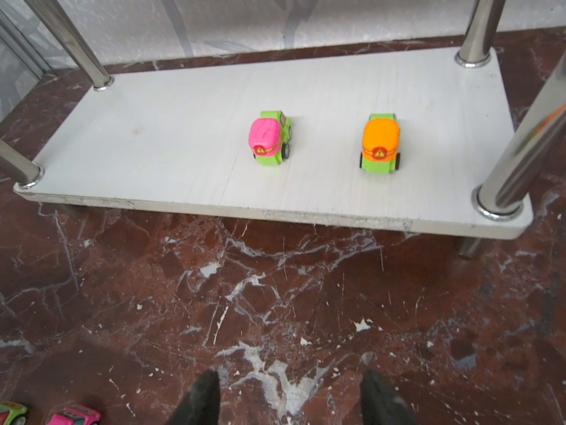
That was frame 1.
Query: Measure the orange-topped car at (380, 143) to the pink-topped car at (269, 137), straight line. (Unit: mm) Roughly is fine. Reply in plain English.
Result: Looks like 88 mm.
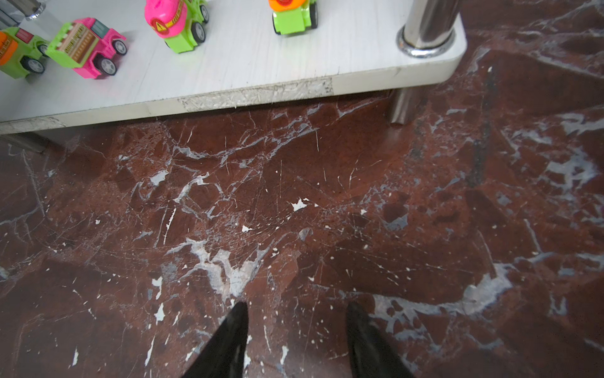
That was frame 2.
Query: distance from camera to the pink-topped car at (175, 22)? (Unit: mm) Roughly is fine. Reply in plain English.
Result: Roughly 155 mm.
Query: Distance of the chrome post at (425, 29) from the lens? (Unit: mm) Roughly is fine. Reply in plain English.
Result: Maybe 115 mm.
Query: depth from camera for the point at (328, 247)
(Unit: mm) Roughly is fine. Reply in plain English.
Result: The depth is 163 mm.
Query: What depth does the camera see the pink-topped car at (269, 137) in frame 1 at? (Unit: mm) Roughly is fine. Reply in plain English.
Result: Close to 243 mm.
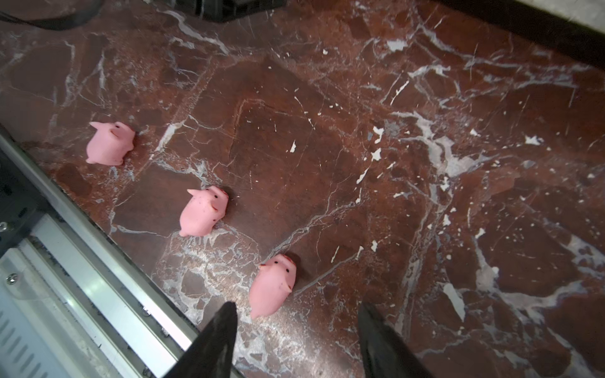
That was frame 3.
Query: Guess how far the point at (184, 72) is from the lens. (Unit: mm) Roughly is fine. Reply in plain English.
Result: I'd say 255 mm.
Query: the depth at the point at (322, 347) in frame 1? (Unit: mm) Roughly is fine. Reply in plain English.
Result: The point at (322, 347) in frame 1 sits about 242 mm away.
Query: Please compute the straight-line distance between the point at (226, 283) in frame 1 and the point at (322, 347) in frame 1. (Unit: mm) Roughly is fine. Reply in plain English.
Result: Around 109 mm.
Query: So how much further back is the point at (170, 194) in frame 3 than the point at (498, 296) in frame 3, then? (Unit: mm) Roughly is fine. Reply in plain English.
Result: 48 mm behind.
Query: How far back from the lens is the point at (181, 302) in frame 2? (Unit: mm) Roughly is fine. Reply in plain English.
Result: Its depth is about 175 mm.
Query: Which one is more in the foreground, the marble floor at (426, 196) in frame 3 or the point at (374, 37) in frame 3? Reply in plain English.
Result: The marble floor at (426, 196) in frame 3, I think.
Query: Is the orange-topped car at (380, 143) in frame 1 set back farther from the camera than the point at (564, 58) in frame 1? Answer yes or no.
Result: Yes
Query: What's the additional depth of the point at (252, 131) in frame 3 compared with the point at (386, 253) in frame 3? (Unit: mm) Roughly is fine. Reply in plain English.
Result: 39 mm more distance.
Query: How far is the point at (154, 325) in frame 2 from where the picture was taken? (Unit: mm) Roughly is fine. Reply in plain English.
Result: The point at (154, 325) in frame 2 sits about 174 mm away.
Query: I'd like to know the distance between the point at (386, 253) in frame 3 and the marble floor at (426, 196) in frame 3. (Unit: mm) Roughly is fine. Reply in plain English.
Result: Approximately 62 mm.
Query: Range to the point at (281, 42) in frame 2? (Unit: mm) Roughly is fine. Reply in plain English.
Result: I'd say 155 mm.
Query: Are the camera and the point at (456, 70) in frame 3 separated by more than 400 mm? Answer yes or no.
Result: No
